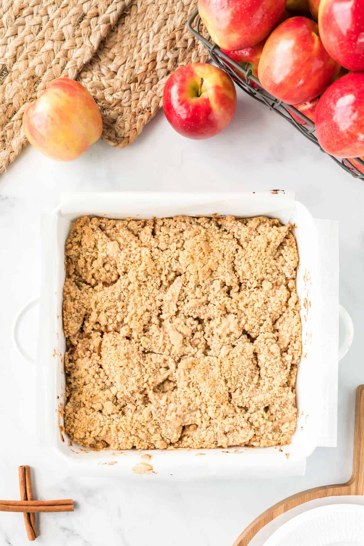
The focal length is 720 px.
What's the depth to the white square baking dish at (312, 338), in inches?
Answer: Roughly 26.1 inches.
Pick the nearer of the red apple at (296, 62) and the cinnamon stick at (24, 498).
Answer: The red apple.
How far are the apple crisp bar at (181, 332) and the baking dish handle at (16, 328) from each other, in inches?
Answer: Roughly 6.7 inches.
depth from camera for the baking dish handle at (16, 328)
I need it in inches.
Answer: Roughly 28.7 inches.
How far apart are the white square baking dish at (312, 338) and the cinnamon stick at (24, 498) in real space, point to point, in inches?
Answer: Roughly 13.2 inches.
How far away from the viewer does the apple crisp bar at (181, 332) sit, in inches?
Answer: Roughly 27.1 inches.
